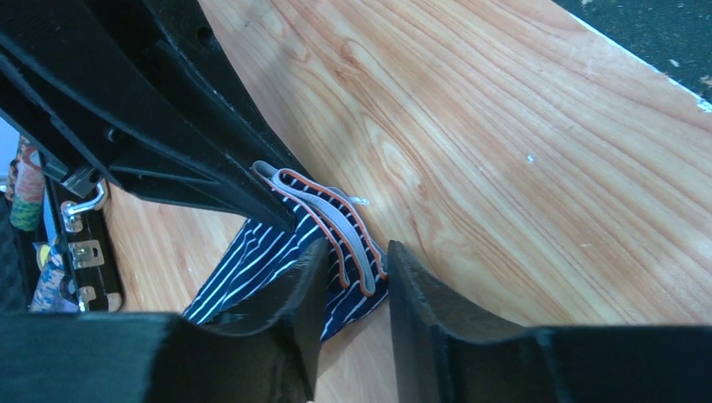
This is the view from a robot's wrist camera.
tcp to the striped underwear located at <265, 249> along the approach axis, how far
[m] 0.012
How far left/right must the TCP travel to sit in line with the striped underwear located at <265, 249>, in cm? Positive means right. -4.5
